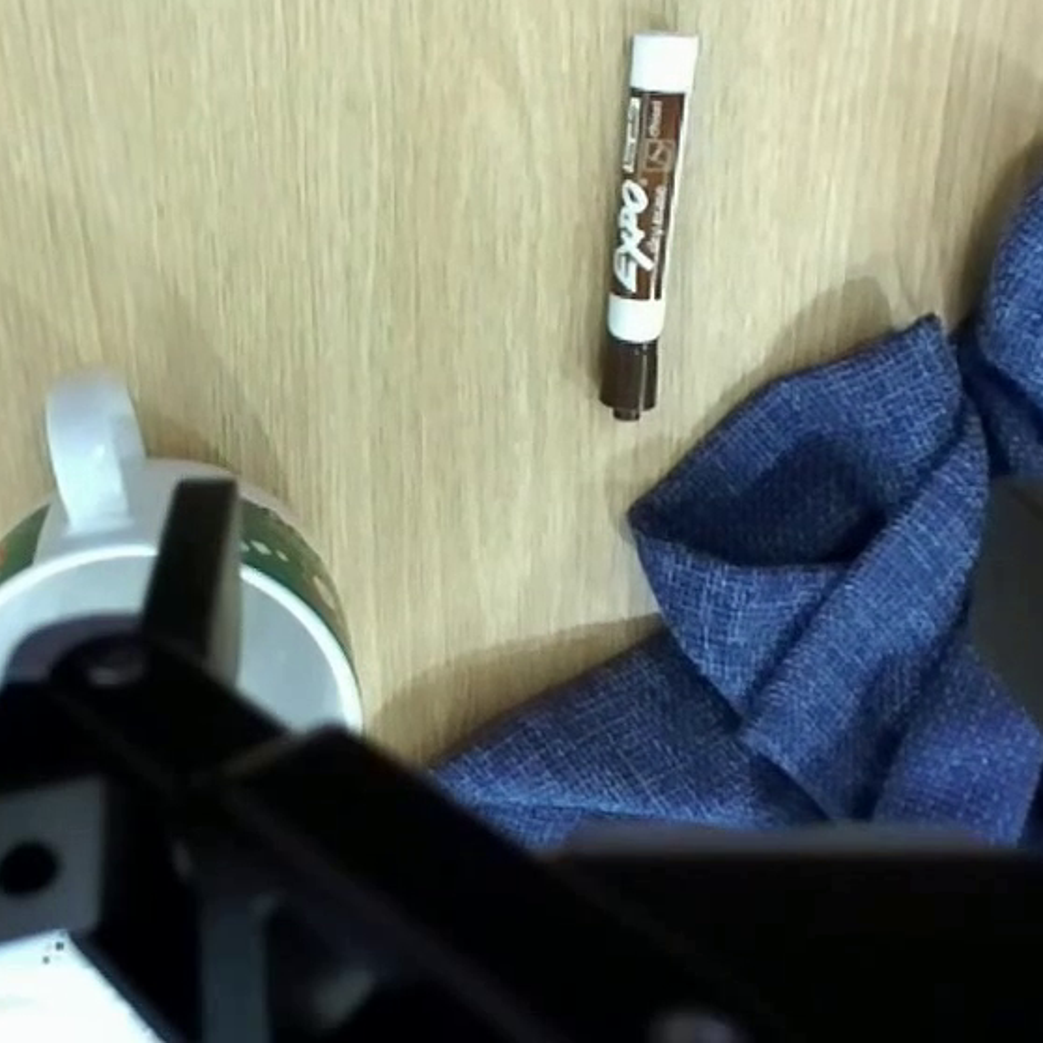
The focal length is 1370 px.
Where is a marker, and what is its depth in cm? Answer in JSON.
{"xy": [664, 55], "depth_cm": 39.0}
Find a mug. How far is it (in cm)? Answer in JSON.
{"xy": [58, 587], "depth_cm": 35.6}
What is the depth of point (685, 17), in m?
0.402
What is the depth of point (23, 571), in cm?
35.3
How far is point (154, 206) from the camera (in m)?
0.411
